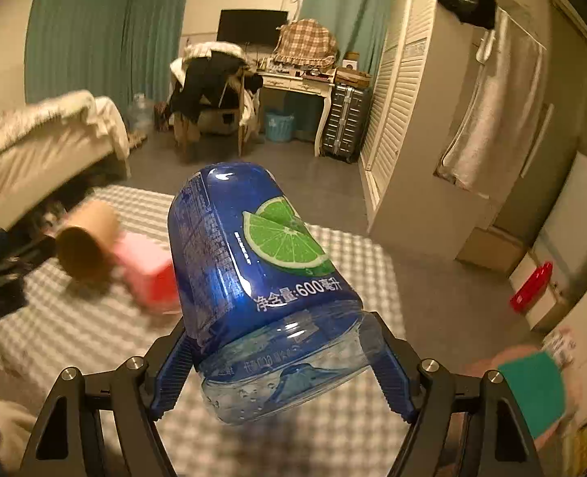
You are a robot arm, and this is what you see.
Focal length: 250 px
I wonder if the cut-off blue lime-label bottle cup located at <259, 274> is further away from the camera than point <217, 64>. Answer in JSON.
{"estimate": false}
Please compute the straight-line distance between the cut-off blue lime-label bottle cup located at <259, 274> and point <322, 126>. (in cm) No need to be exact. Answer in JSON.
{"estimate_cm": 226}
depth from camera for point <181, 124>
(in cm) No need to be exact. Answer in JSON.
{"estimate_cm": 172}
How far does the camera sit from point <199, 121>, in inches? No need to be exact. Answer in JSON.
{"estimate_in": 83}
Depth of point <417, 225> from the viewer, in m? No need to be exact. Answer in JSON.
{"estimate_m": 1.25}
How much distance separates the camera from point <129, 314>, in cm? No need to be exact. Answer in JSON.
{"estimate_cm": 23}
